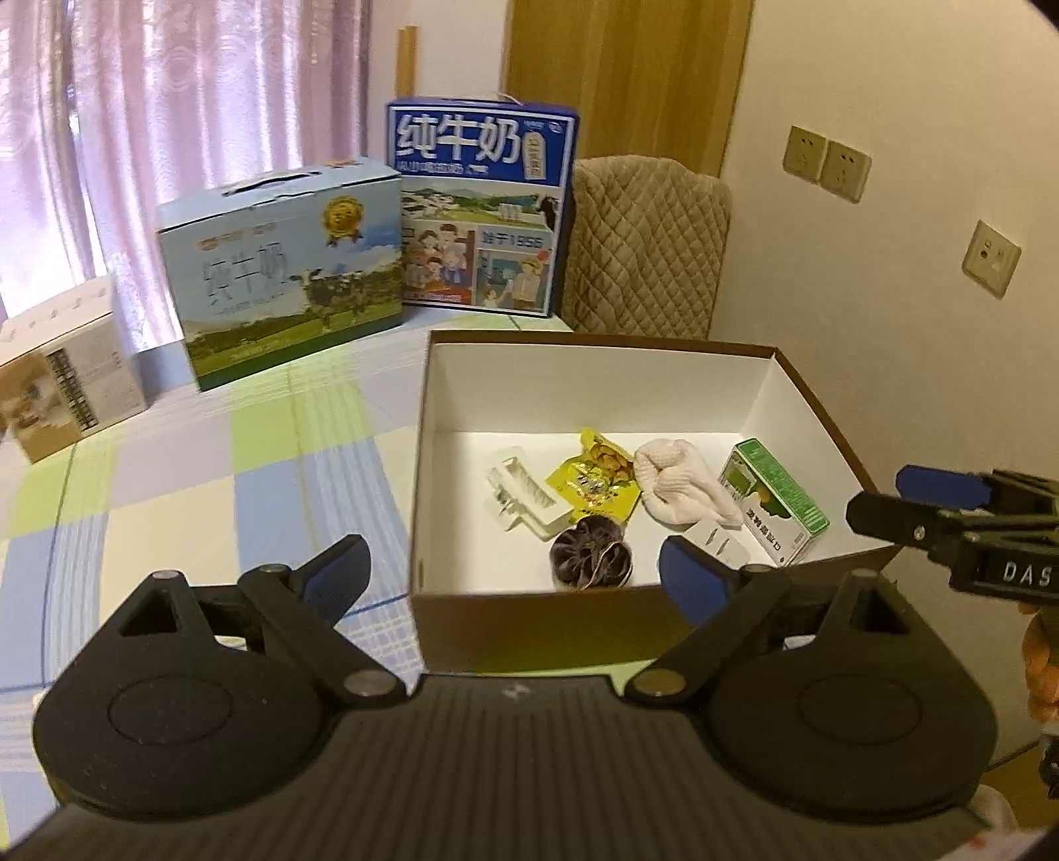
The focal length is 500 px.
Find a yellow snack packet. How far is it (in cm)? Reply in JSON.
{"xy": [597, 482], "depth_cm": 43.7}
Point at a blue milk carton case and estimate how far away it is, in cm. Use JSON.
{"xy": [487, 213], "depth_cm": 57.4}
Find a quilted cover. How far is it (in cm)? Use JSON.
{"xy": [648, 234], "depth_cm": 79.2}
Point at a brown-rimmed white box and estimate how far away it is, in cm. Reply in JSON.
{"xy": [490, 608], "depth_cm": 24.1}
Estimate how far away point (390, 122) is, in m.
0.50
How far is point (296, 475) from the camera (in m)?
0.43
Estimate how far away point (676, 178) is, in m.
0.77
